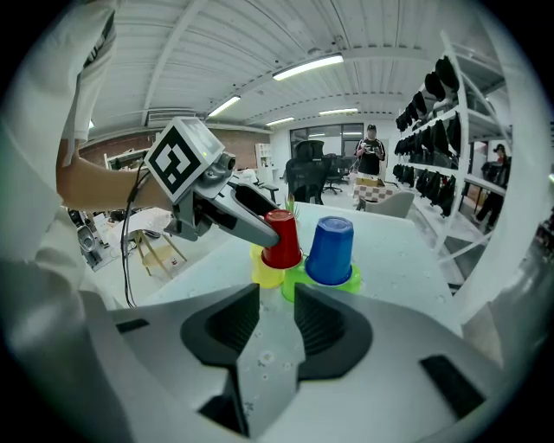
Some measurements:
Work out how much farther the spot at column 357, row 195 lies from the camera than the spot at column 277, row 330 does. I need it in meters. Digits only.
1.479
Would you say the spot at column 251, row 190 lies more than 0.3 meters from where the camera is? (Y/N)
N
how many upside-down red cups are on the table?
just one
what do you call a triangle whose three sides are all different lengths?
it's called a scalene triangle.
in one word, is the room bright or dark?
bright
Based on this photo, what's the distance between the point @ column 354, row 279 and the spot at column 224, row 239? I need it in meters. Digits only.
1.992
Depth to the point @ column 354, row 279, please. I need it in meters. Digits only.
0.160
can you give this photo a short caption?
gripper reaching for colorful cups
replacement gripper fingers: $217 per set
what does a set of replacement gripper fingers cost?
a set costs $217.
